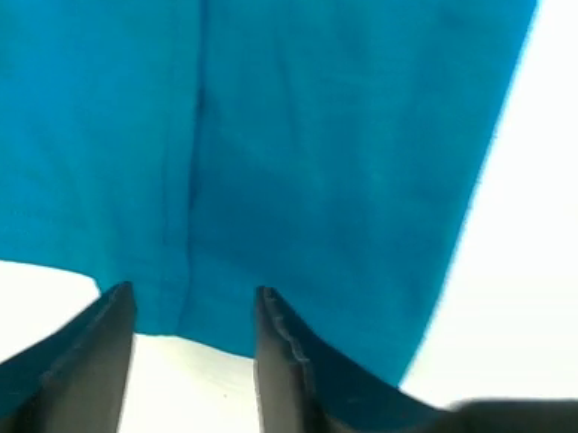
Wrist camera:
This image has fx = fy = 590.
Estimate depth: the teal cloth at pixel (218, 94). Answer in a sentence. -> In camera coordinates, the teal cloth at pixel (218, 94) has a depth of 0.18m.
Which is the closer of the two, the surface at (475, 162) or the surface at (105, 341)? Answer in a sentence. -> In this photo, of the surface at (475, 162) and the surface at (105, 341), the one closer to the camera is the surface at (105, 341).
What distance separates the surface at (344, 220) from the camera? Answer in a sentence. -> The distance from the camera to the surface at (344, 220) is 0.18m.
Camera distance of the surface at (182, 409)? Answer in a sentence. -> The depth of the surface at (182, 409) is 0.23m.
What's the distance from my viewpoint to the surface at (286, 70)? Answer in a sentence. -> The surface at (286, 70) is at a depth of 0.17m.
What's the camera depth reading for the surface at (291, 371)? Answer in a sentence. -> The estimated depth of the surface at (291, 371) from the camera is 0.09m.
